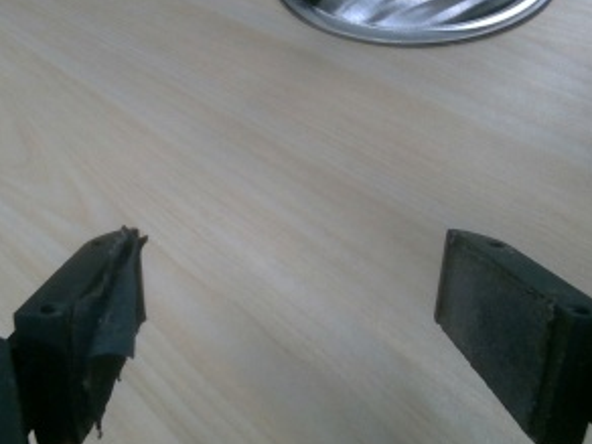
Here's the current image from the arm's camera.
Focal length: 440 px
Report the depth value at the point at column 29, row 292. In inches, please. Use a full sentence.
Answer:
The point at column 29, row 292 sits 5.7 in from the camera.
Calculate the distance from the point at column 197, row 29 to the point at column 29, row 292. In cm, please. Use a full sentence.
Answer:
The estimated distance from the point at column 29, row 292 to the point at column 197, row 29 is 15.6 cm.
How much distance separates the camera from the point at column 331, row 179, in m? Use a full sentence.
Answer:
Relative to the camera, the point at column 331, row 179 sits at a depth of 0.168 m.
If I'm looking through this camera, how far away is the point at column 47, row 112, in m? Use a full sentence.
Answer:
The range from the camera to the point at column 47, row 112 is 0.197 m.
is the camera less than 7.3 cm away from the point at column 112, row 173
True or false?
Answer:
False
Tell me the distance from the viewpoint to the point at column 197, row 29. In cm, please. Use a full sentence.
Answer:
From the lens, the point at column 197, row 29 is about 22.7 cm away.
